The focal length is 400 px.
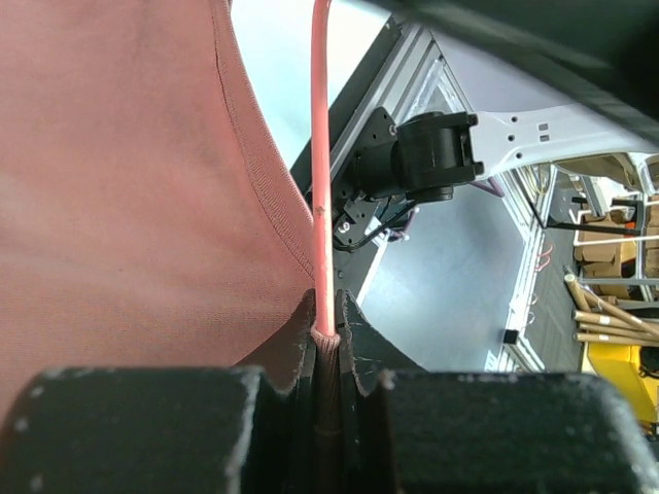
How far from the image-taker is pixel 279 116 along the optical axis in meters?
0.433

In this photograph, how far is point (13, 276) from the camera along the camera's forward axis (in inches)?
9.05

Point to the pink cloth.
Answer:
(124,176)

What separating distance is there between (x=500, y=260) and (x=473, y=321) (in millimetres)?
165

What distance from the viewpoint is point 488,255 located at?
74.9cm

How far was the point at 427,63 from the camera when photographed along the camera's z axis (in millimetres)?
645

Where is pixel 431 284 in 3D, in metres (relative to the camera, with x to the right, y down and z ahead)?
(0.150, 0.052, 0.609)

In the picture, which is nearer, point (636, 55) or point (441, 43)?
point (636, 55)

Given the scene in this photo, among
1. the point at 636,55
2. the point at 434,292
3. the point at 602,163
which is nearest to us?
the point at 636,55

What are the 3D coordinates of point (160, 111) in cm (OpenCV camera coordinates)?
(-11.8, -9.4, 27.2)

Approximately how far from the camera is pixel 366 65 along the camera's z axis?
21.45 inches

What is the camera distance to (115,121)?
267 millimetres

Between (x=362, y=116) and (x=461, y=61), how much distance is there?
28.2 centimetres

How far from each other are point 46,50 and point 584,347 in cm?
456.4

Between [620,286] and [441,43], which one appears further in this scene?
[620,286]

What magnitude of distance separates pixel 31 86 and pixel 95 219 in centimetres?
9.1

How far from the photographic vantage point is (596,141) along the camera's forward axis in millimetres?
374

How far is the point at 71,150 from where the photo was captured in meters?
0.255
